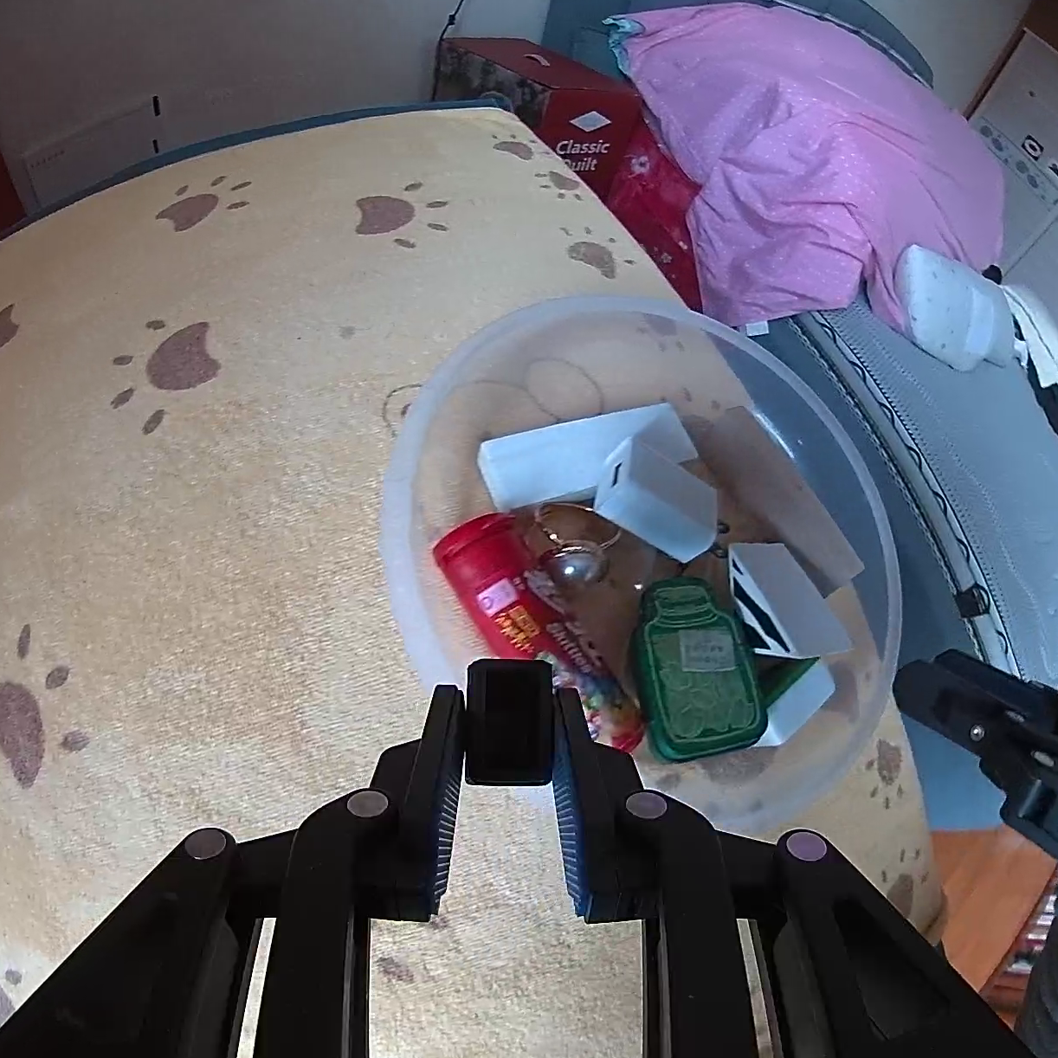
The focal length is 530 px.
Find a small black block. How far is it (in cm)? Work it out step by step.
Location: (508, 720)
Edge pixels: (508, 786), (511, 659)
Apparent size = sqrt((511 - 508)**2 + (786 - 659)**2) = 127 px
Physical size ~ 2.8 cm
Distance = focal length * physical size / apparent size = 530 * 2.8 / 127 = 11.7 cm
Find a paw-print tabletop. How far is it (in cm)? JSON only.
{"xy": [112, 514], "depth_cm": 17.8}
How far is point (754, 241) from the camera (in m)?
0.870
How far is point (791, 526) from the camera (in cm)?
19.4
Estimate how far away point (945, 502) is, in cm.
74.4
